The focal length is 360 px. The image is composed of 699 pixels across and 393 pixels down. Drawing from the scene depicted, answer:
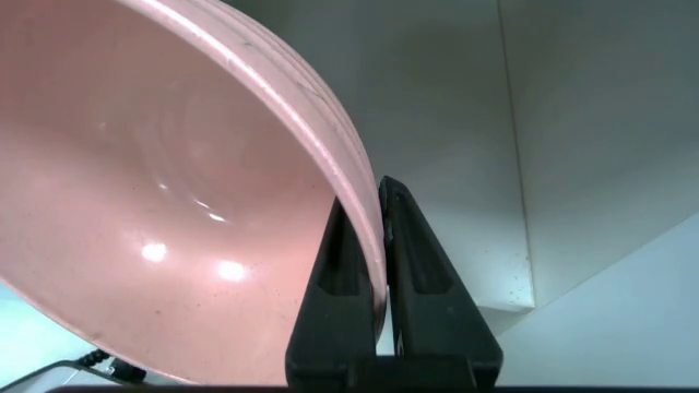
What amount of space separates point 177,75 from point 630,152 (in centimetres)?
21.5

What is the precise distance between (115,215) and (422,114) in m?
0.293

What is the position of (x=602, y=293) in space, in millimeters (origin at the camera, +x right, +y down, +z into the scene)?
(136, 50, 189)

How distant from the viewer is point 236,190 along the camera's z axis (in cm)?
15.0

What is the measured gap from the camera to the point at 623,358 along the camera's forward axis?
6.83 inches

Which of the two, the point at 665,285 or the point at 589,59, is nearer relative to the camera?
the point at 665,285

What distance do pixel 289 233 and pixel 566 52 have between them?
0.259 metres

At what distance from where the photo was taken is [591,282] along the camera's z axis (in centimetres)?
19.9

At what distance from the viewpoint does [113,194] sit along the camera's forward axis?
0.469 ft

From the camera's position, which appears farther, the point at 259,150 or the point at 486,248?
the point at 486,248

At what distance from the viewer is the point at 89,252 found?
141 mm

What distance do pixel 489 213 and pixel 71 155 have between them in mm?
284

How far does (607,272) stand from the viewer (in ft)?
0.611

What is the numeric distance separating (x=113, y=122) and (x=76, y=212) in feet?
0.128

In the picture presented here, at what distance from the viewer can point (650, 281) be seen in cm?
15.8

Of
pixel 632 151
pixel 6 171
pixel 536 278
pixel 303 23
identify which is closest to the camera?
pixel 6 171

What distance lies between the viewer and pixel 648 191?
0.542ft

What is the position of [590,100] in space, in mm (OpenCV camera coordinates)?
(155, -64, 225)

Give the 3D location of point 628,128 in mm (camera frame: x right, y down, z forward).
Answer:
(147, -38, 185)

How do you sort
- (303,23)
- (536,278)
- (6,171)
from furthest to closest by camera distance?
(303,23) → (536,278) → (6,171)

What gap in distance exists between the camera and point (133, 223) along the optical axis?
0.149m

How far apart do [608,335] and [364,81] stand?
314 millimetres
